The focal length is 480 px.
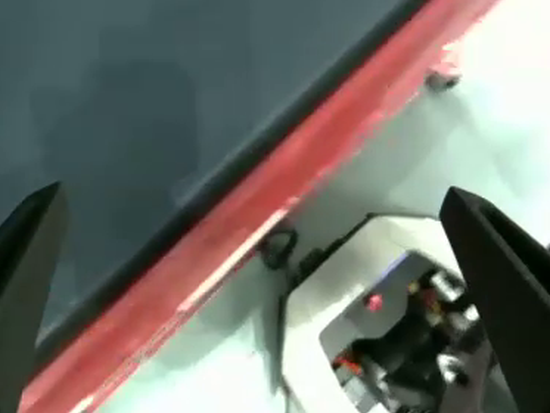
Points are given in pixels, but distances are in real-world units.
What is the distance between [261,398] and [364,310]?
312mm

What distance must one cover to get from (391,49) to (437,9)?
3.0cm

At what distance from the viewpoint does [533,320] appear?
0.095m

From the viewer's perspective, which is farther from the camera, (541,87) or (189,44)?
(541,87)

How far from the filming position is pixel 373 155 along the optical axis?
3.899 ft

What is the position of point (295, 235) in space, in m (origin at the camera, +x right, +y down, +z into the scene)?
(0.043, 0.067, 1.110)

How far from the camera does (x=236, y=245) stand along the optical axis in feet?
0.736

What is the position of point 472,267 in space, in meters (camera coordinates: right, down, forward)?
(0.046, 0.015, 0.119)

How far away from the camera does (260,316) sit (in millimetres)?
1090

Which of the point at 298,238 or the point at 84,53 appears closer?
the point at 84,53

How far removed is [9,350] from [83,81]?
14.1 cm

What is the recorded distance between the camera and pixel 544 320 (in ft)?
0.302

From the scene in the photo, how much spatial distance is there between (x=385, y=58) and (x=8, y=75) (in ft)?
0.553

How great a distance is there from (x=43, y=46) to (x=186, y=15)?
6.3 centimetres

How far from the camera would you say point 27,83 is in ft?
0.635

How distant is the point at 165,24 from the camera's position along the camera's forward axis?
20.6 centimetres

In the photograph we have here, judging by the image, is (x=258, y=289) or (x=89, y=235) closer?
(x=89, y=235)

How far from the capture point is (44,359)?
183 mm

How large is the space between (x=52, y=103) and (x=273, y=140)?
0.313 feet

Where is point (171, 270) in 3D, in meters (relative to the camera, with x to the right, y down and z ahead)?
(-0.045, 0.028, 0.203)

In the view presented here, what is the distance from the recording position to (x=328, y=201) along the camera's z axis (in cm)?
114.9
